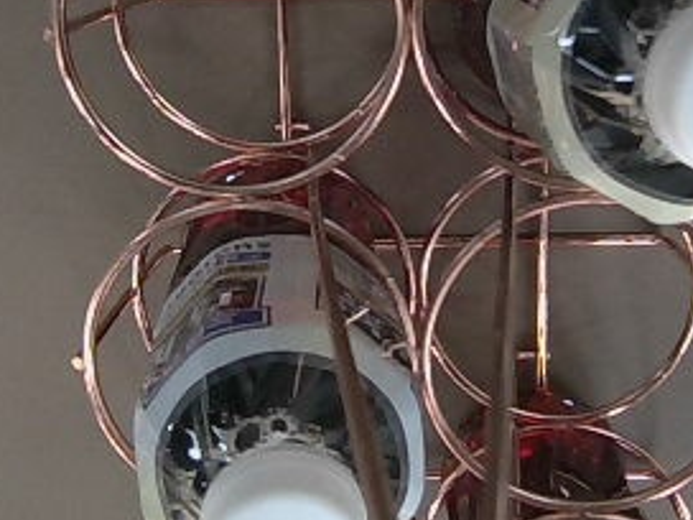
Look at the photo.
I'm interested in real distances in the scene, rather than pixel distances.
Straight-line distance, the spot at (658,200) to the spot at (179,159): 208 millimetres.
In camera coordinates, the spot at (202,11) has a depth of 394 millimetres.
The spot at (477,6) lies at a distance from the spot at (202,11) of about 92 millimetres.
